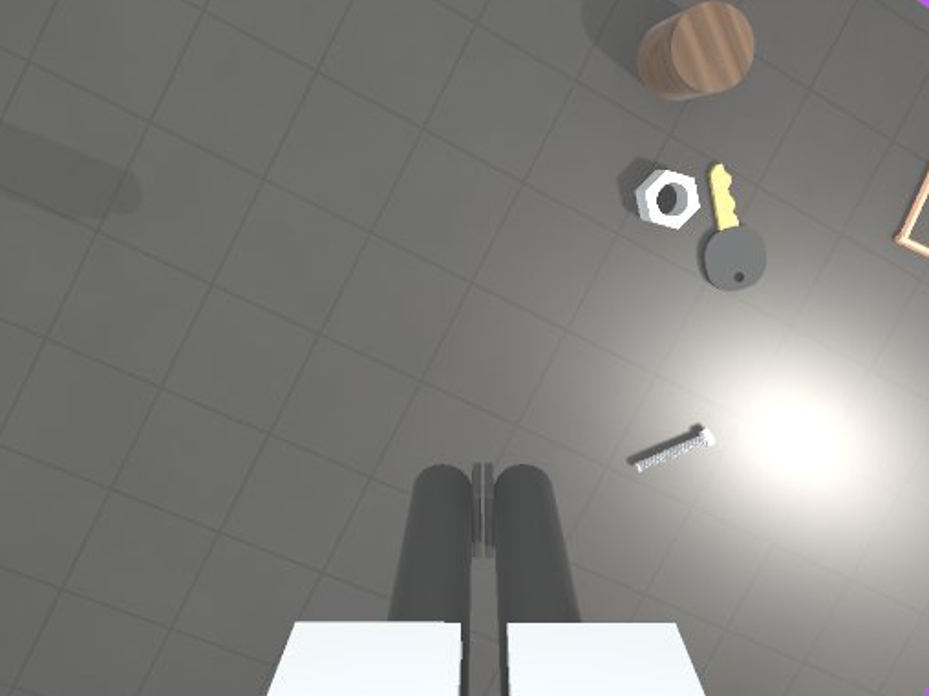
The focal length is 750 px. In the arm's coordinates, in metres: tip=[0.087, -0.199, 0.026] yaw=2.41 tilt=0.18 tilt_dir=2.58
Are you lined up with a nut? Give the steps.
Nut: at (683, 198)
Going straight down, the gripper lands at: (424, 355)
Offset right in the image: about 0.098 m
Offset up in the image: about 0.057 m
Image right, in the arm's axes = (cos(yaw), sin(yaw)) = (cos(2.41), sin(2.41)) = (-0.744, 0.668)
Image up, in the arm's axes = (-sin(yaw), cos(yaw)) = (-0.668, -0.744)
Move = offset right * image right + offset up * image up = 0.098 * (-0.744, 0.668) + 0.057 * (-0.668, -0.744) = (-0.111, 0.023) m
Goal = tip + move = (0.087, -0.199) + (-0.111, 0.023) = (-0.024, -0.176) m
Length of the move = sqrt((-0.111)^2 + 0.023^2) = 0.113 m
Lined up (within 0.02 m)? 0.113 >= 0.02, so no
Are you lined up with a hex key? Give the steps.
Hex key: at (920, 201)
Going straight down, the gripper lands at: (424, 355)
Offset right in the image: about 0.199 m
Offset up in the image: about 0.054 m
Image right, in the arm's axes = (cos(yaw), sin(yaw)) = (cos(2.41), sin(2.41)) = (-0.744, 0.668)
Image up, in the arm's axes = (-sin(yaw), cos(yaw)) = (-0.668, -0.744)
Move = offset right * image right + offset up * image up = 0.199 * (-0.744, 0.668) + 0.054 * (-0.668, -0.744) = (-0.184, 0.093) m
Goal = tip + move = (0.087, -0.199) + (-0.184, 0.093) = (-0.097, -0.106) m
Length of the move = sqrt((-0.184)^2 + 0.093^2) = 0.206 m
Lined up (within 0.02 m)? 0.206 >= 0.02, so no
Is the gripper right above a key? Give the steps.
Key: at (730, 242)
Going straight down, the gripper lands at: (424, 355)
Offset right in the image: about 0.119 m
Offset up in the image: about 0.040 m
Image right, in the arm's axes = (cos(yaw), sin(yaw)) = (cos(2.41), sin(2.41)) = (-0.744, 0.668)
Image up, in the arm's axes = (-sin(yaw), cos(yaw)) = (-0.668, -0.744)
Move = offset right * image right + offset up * image up = 0.119 * (-0.744, 0.668) + 0.040 * (-0.668, -0.744) = (-0.115, 0.050) m
Goal = tip + move = (0.087, -0.199) + (-0.115, 0.050) = (-0.028, -0.149) m
Length of the move = sqrt((-0.115)^2 + 0.050^2) = 0.125 m
Lined up (within 0.02 m)? 0.125 >= 0.02, so no
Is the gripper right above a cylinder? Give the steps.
Cylinder: at (697, 52)
Going straight down, the gripper lands at: (424, 355)
Offset right in the image: about 0.090 m
Offset up in the image: about 0.106 m
Image right, in the arm's axes = (cos(yaw), sin(yaw)) = (cos(2.41), sin(2.41)) = (-0.744, 0.668)
Image up, in the arm's axes = (-sin(yaw), cos(yaw)) = (-0.668, -0.744)
Move = offset right * image right + offset up * image up = 0.090 * (-0.744, 0.668) + 0.106 * (-0.668, -0.744) = (-0.138, -0.019) m
Goal = tip + move = (0.087, -0.199) + (-0.138, -0.019) = (-0.051, -0.218) m
Length of the move = sqrt((-0.138)^2 + (-0.019)^2) = 0.139 m
Lined up (within 0.02 m)? 0.139 >= 0.02, so no
